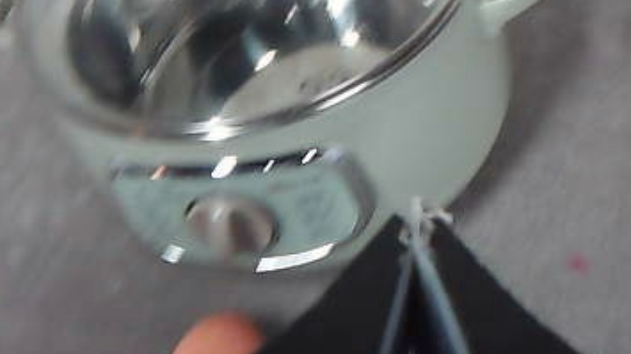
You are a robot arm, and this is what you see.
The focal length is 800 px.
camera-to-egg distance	0.379 meters
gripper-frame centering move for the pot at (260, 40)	0.105 meters left and 0.093 meters down
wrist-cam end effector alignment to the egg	0.093 meters left and 0.179 meters down
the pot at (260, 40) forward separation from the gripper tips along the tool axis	0.379 meters
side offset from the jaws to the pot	0.105 meters left
